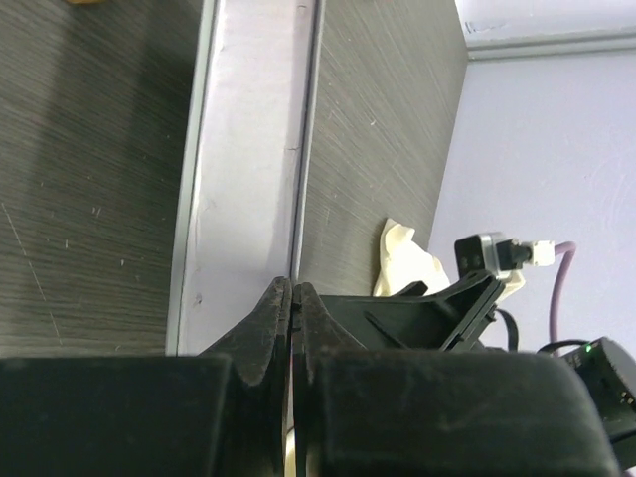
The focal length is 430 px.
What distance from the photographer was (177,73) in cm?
25.1

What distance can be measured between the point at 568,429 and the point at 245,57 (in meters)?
0.144

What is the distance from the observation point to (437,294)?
11.28 inches

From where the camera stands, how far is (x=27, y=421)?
0.098ft

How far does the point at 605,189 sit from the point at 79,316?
0.756 meters

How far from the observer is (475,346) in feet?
0.998

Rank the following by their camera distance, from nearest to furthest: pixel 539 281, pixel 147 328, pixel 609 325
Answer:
1. pixel 147 328
2. pixel 609 325
3. pixel 539 281

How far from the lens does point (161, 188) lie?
252 millimetres

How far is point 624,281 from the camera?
2.141 feet

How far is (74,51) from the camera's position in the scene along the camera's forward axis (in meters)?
0.197

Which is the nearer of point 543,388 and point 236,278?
point 543,388

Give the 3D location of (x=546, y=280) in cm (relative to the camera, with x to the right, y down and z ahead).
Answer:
(36.1, 6.7, 69.7)

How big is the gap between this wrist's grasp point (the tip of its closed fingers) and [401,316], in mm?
149

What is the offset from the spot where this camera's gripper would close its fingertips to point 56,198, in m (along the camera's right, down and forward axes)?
(-0.116, -0.038, 0.050)

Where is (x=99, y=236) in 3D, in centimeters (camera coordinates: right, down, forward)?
(-11.6, -0.1, 22.1)

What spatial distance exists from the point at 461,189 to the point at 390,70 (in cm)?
34.2

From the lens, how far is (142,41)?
0.746ft

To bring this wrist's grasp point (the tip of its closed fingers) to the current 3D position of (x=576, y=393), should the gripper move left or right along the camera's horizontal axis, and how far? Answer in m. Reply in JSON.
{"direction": "right", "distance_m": 0.030}

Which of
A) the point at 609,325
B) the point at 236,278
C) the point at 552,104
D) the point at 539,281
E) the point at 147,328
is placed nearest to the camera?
the point at 236,278

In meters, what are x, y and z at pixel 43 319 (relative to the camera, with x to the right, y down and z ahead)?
(-0.134, 0.039, 0.201)

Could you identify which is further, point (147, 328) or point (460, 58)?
point (460, 58)

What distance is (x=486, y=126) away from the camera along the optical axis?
31.43 inches

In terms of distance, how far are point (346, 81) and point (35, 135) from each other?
308 mm

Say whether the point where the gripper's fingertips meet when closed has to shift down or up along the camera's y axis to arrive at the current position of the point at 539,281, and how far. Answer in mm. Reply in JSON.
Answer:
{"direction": "down", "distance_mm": 50}

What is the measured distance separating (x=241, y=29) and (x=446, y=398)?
0.146m

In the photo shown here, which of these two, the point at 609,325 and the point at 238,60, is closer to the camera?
the point at 238,60
